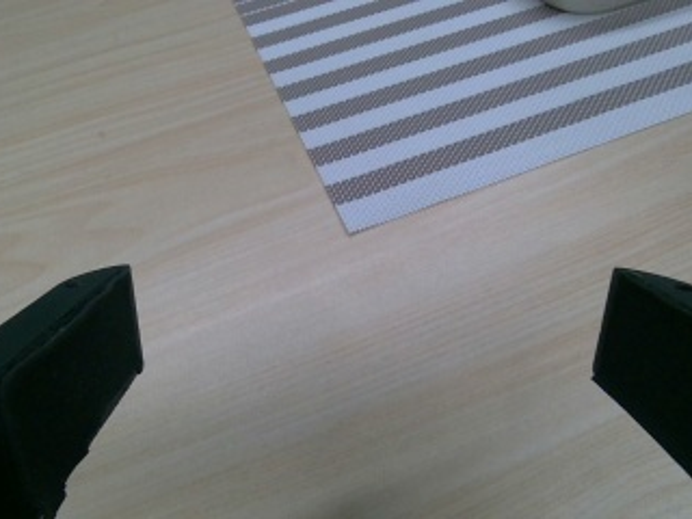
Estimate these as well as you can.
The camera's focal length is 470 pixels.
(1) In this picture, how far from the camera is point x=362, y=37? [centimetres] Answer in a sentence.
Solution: In this image, the depth of point x=362, y=37 is roughly 24.5 cm.
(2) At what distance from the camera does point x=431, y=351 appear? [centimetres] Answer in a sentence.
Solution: In camera coordinates, point x=431, y=351 has a depth of 15.6 cm.
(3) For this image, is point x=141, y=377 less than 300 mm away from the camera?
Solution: Yes
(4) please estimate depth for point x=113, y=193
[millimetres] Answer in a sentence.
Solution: The distance from the camera to point x=113, y=193 is 200 mm.
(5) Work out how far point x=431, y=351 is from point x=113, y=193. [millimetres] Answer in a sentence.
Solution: The Euclidean distance from point x=431, y=351 to point x=113, y=193 measures 149 mm.
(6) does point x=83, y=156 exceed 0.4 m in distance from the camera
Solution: No
